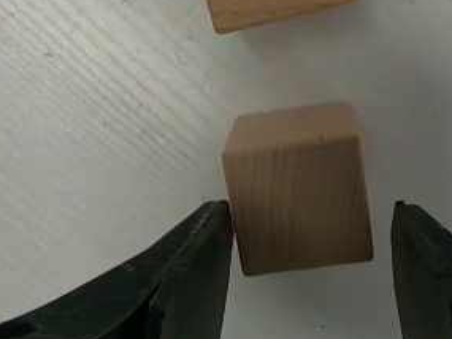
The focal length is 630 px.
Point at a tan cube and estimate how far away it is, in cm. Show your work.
Pixel: (291, 162)
Edges: (287, 110), (306, 267)
Size in the image = sqrt((306 - 287)^2 + (267 - 110)^2) = 158 px
True size: about 3.8 cm
Depth = focal length * true size / size in the image = 630 * 3.8 / 158 = 15.2 cm
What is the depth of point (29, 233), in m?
0.17
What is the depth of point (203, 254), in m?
0.12
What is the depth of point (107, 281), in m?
0.10
